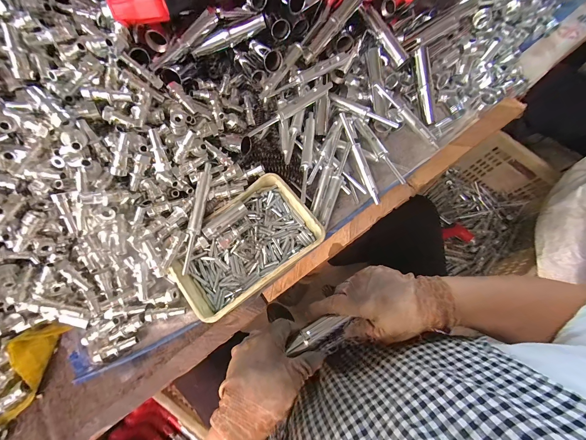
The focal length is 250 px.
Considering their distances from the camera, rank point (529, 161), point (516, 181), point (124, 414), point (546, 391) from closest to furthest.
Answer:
1. point (546, 391)
2. point (124, 414)
3. point (529, 161)
4. point (516, 181)

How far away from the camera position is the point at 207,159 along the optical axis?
0.362 m

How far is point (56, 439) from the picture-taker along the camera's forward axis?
0.304 metres

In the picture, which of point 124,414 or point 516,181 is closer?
point 124,414

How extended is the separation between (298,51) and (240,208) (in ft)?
0.866

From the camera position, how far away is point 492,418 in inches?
7.12

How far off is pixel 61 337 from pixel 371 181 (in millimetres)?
506

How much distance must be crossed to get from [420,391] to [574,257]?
2.167 ft

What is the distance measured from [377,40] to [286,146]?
255mm

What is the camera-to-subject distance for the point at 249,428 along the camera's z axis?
23.0 centimetres

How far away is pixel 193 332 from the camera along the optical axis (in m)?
0.345

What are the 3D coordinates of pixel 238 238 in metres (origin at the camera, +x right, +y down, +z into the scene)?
(-0.079, 0.026, 0.363)

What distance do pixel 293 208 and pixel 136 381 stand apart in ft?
1.029

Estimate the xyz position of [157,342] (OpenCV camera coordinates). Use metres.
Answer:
(-0.186, 0.167, 0.342)

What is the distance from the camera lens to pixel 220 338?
0.343m

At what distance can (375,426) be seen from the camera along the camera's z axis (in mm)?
221

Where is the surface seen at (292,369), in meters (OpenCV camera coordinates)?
(0.000, 0.163, 0.273)

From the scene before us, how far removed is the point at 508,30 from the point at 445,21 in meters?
0.205

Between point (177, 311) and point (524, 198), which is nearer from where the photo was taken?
point (177, 311)

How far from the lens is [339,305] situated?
313 mm

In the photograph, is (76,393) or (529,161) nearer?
(76,393)

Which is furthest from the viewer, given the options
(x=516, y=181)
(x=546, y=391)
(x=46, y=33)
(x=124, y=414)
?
(x=516, y=181)

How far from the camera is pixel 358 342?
35.8cm
